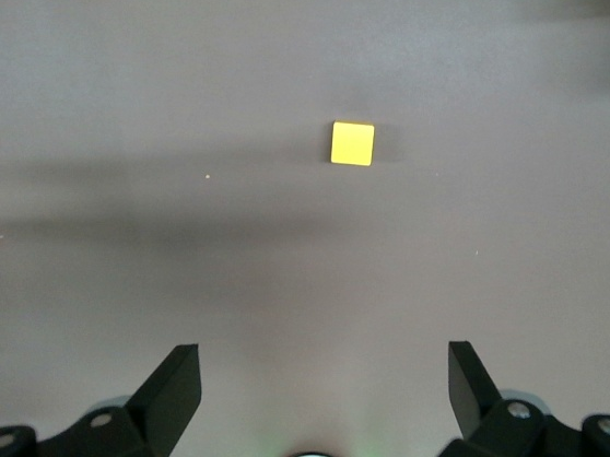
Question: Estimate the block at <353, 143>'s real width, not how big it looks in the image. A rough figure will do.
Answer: 55 mm

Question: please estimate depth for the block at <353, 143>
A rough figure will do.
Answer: 517 mm

